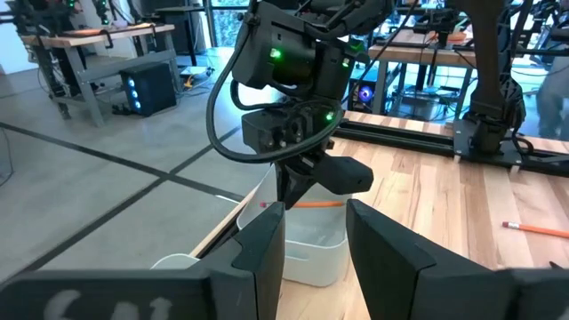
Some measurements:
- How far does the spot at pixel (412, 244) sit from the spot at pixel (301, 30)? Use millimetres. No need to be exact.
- 261 mm
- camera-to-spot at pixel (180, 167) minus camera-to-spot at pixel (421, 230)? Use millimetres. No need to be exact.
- 1770 mm
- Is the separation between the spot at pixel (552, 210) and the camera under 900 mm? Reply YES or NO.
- YES
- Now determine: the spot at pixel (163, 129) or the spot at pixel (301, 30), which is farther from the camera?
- the spot at pixel (163, 129)
